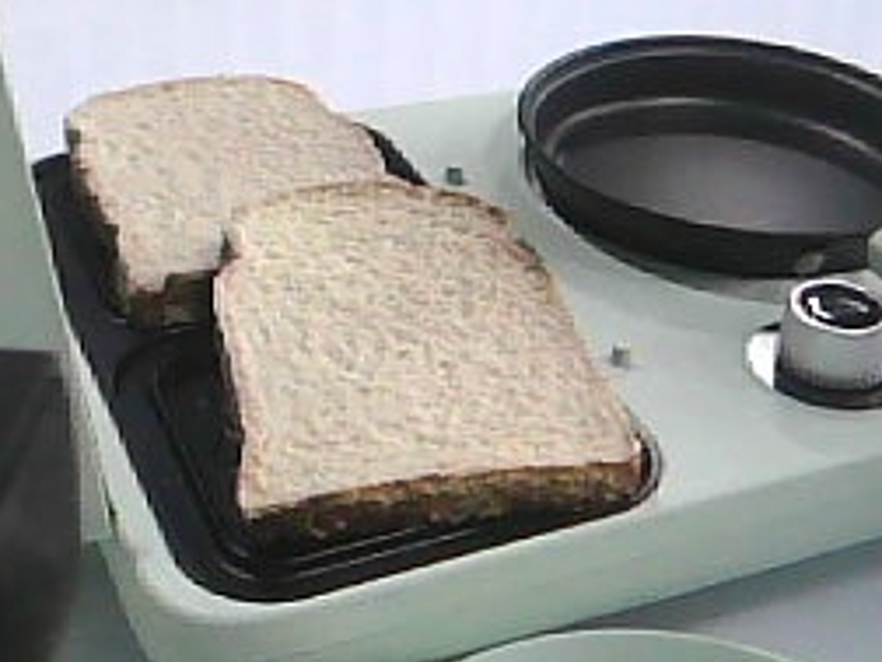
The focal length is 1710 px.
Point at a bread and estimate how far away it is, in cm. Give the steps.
Pixel: (414, 373)
Opposite edges: (228, 371), (579, 336)
Size in pixels = √((579 − 228)² + (371 − 336)²) = 353 px
True size ≈ 10.3 cm
Distance = focal length × true size ÷ size in pixels = 1710 × 10.3 ÷ 353 = 49.9 cm
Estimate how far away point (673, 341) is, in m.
0.53
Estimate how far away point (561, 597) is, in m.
0.46
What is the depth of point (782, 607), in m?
0.51
